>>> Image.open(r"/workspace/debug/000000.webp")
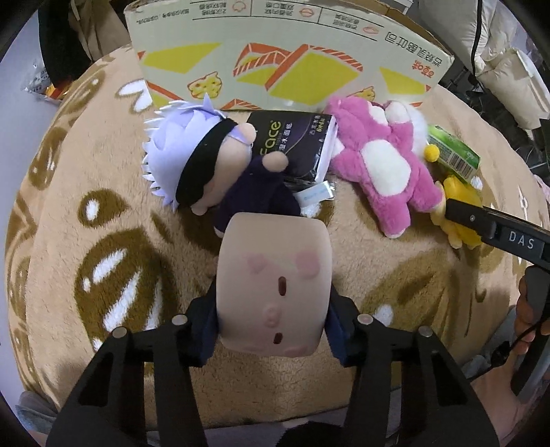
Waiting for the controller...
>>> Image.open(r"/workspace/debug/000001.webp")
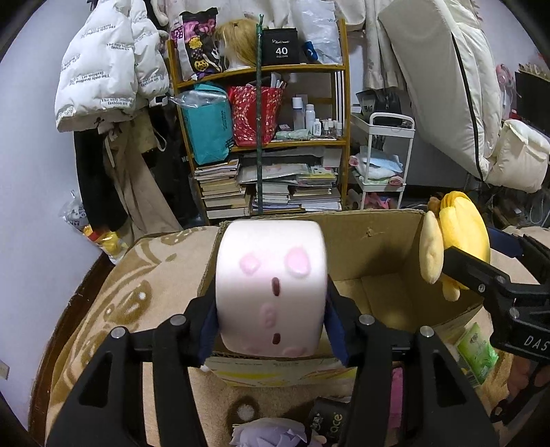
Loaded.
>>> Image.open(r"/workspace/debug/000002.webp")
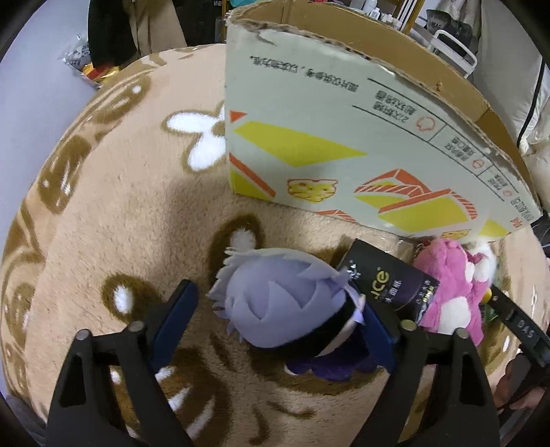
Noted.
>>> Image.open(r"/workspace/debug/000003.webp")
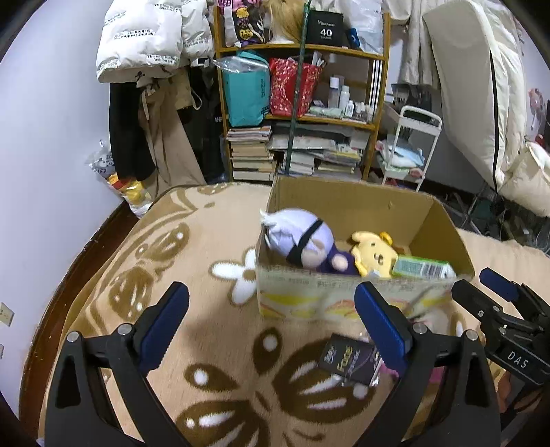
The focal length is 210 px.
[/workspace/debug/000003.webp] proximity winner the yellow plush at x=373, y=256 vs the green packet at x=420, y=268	the green packet
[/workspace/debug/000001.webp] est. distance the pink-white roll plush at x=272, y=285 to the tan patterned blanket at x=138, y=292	12 inches
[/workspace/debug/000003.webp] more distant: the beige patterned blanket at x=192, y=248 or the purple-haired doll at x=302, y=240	the beige patterned blanket
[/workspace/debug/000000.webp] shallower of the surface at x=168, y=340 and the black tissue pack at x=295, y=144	the surface at x=168, y=340
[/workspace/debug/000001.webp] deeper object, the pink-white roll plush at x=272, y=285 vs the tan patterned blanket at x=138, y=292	the tan patterned blanket
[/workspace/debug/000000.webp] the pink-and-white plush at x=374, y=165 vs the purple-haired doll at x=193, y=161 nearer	the purple-haired doll
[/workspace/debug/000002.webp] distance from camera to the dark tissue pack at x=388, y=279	4 inches
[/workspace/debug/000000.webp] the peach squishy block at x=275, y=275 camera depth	3 inches
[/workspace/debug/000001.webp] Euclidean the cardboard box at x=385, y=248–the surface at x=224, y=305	9 inches
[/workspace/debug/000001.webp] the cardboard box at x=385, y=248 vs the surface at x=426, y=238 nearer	the surface at x=426, y=238
